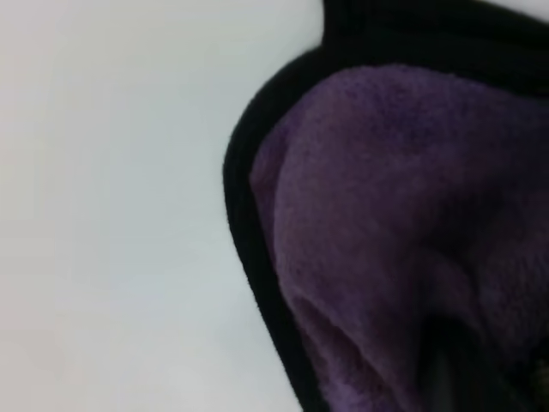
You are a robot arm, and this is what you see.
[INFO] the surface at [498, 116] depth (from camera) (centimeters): 12.0
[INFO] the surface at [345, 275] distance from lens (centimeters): 11.9
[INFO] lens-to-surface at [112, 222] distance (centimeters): 16.4
